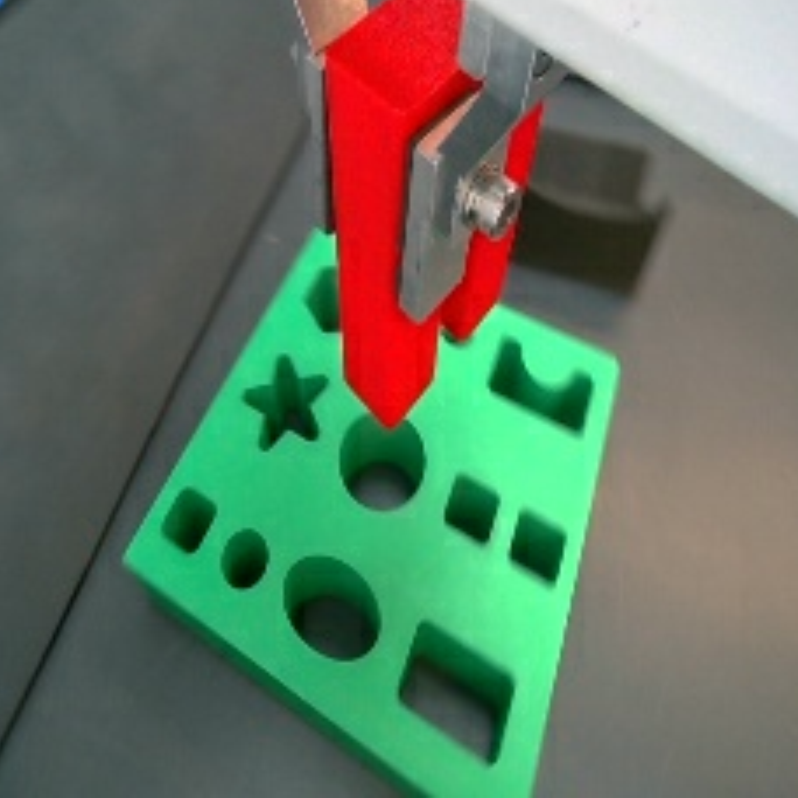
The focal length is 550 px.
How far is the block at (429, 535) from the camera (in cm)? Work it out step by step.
Actual size ≈ 22.9 cm
Edge pixels: (197, 427), (568, 600)
Apparent size = √((568 - 197)² + (600 - 427)²) = 409 px
Depth = focal length · actual size / apparent size = 550 · 22.9 / 409 = 30.8 cm
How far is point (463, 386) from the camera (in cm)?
35.4
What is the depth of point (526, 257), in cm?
46.4
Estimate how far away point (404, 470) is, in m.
0.381
